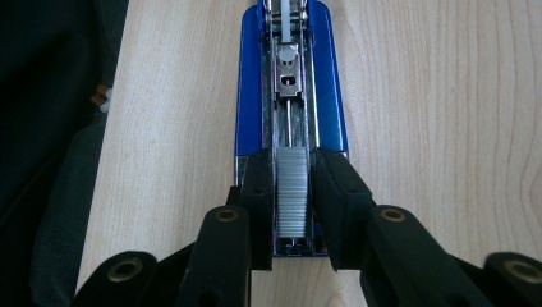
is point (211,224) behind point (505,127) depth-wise nope
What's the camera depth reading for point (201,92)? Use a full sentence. Looking through the camera, point (201,92) is about 15.7 centimeters away.
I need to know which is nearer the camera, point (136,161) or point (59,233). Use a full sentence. Weighing point (136,161) against point (59,233) for camera distance, the nearer is point (136,161).
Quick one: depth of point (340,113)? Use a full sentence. Point (340,113) lies at roughly 13.8 centimeters from the camera.
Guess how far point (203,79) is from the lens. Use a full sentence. The distance from the camera to point (203,79) is 15.8 centimeters.
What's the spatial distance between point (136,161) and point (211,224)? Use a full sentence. The vector from point (136,161) to point (211,224) has a length of 10.7 centimeters.
